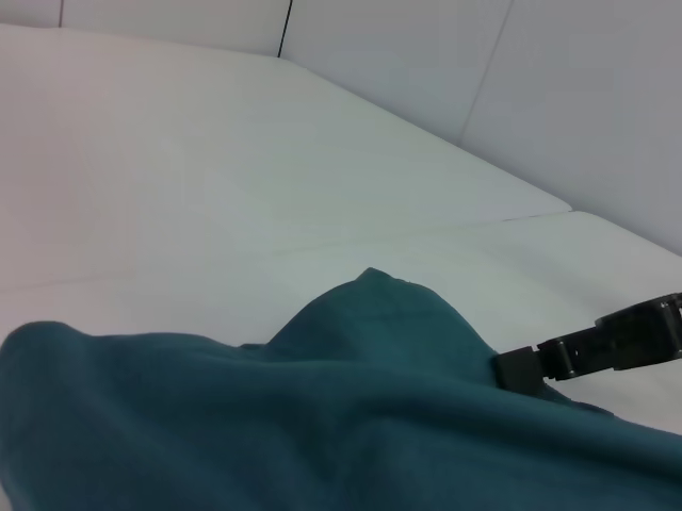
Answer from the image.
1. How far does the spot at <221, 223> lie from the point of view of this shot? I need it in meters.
About 0.477 meters
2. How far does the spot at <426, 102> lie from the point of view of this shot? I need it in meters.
About 0.970 meters
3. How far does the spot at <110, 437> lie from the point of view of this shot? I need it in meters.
About 0.227 meters
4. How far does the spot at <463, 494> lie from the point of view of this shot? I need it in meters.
About 0.254 meters
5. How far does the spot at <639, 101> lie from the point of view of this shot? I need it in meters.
About 0.766 meters
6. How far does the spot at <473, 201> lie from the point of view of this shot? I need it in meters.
About 0.715 meters
